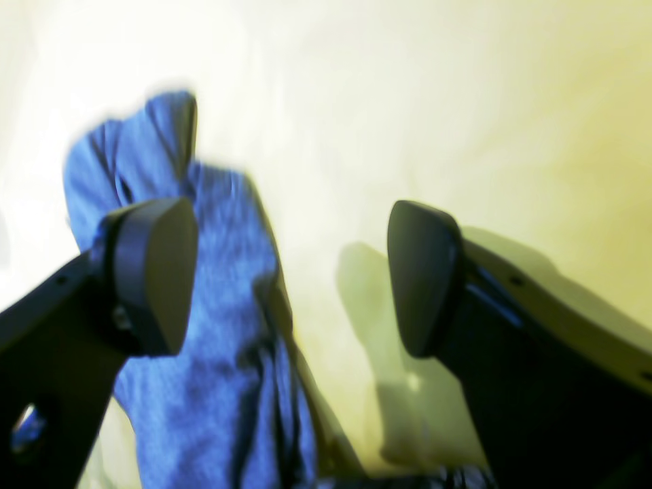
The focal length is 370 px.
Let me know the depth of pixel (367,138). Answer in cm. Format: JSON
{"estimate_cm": 16.8}
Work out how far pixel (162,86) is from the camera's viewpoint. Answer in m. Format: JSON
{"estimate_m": 0.257}
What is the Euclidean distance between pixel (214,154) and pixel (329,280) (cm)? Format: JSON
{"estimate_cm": 11.0}
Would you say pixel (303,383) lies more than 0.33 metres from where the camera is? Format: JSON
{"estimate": false}
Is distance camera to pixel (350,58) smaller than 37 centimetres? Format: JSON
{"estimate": true}
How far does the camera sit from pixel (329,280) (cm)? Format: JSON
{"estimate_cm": 19.1}
